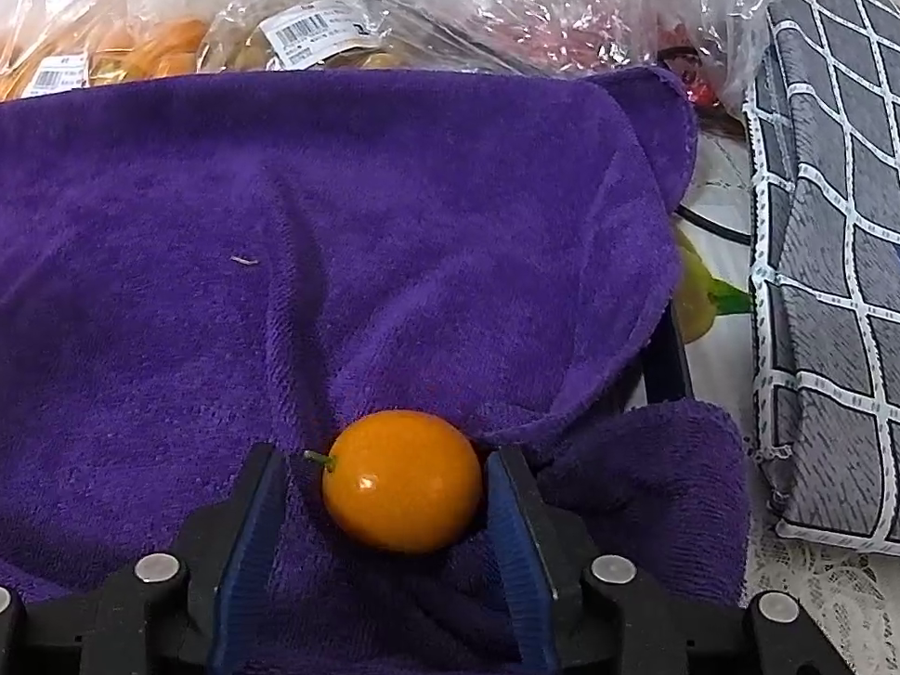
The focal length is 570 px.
**Edge to edge, how wide is the large orange @ x=401, y=476?
A. 3.3cm B. 4.9cm C. 7.4cm**
A.

**Which is nearer to us in this shot, the large orange @ x=401, y=476 or the purple towel @ x=97, y=292?
A. the large orange B. the purple towel**
A.

